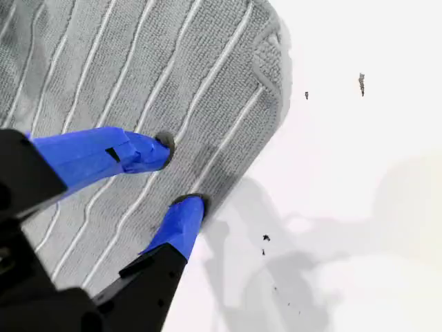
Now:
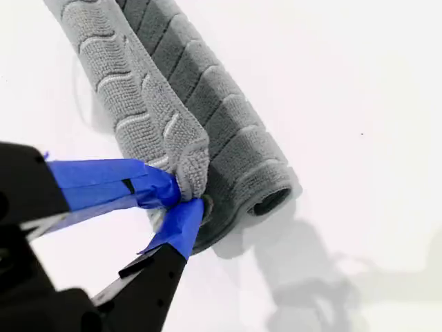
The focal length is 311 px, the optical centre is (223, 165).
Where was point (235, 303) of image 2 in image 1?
out of view
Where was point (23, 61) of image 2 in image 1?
out of view
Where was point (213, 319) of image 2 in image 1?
out of view
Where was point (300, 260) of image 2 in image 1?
out of view
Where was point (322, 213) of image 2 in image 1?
out of view
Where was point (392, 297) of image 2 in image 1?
out of view
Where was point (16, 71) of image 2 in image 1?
out of view
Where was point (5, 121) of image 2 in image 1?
out of view
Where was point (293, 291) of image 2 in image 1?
out of view
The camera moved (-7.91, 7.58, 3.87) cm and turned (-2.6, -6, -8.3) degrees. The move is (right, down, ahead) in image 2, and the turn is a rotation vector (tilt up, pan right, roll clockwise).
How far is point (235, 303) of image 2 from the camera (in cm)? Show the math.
Same point in image 1: out of view, so can't triangulate
Estimated depth ≈ 22.8 cm
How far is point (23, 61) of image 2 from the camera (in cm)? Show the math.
Same point in image 1: out of view, so can't triangulate
Estimated depth ≈ 36.6 cm
